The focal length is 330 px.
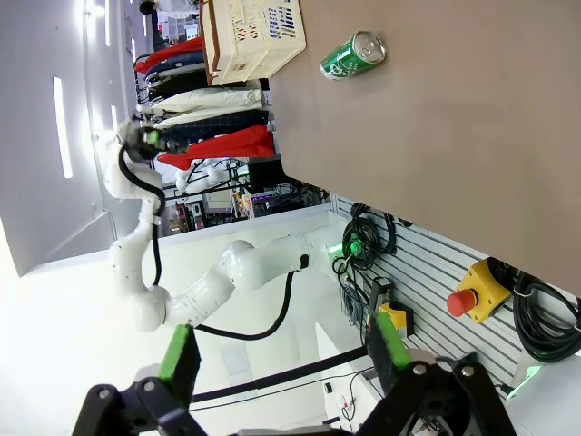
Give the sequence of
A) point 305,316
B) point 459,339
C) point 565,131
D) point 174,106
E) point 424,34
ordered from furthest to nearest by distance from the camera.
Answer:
1. point 305,316
2. point 174,106
3. point 459,339
4. point 424,34
5. point 565,131

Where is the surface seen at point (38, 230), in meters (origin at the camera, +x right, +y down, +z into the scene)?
(-2.092, 0.041, 2.144)

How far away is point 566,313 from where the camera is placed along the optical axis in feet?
1.044

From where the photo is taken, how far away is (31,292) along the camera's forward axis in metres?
1.682

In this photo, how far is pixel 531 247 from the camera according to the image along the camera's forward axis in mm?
256

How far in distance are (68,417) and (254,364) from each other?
5.437 feet

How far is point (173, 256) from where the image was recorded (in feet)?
6.341

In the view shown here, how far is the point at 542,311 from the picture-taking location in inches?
14.19

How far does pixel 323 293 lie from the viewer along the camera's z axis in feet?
6.876

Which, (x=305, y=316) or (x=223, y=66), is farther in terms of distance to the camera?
(x=305, y=316)

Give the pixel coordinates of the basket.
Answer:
[255,31]

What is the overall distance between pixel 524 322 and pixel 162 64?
213.5 centimetres

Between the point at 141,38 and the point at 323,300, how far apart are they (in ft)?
27.135

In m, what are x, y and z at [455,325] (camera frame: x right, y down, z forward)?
(0.336, 0.205, 0.591)

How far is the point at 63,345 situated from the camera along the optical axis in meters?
1.769

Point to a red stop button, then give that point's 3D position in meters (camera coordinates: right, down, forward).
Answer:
(472,294), at (0.278, 0.106, 0.442)

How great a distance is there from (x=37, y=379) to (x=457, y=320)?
8.974 feet

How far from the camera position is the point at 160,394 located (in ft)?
0.300

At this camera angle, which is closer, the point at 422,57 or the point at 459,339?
the point at 422,57

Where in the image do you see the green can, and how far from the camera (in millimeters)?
(354, 54), 408 millimeters
